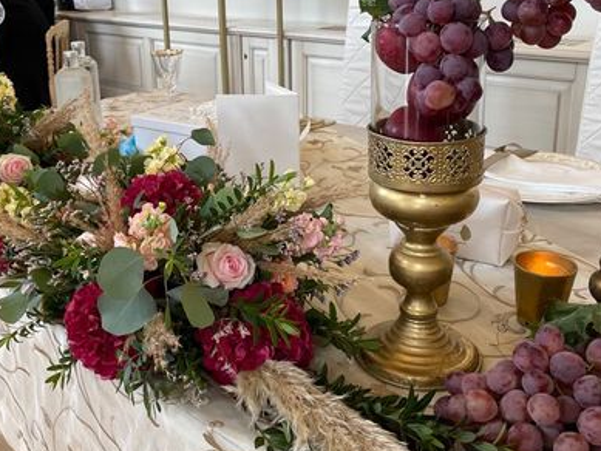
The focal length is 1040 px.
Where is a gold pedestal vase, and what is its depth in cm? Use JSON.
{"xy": [421, 258], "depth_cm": 107.4}
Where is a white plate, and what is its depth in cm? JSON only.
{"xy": [556, 196], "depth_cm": 153.5}
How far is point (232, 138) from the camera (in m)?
1.367
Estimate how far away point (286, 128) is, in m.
1.398
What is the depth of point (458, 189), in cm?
102.6
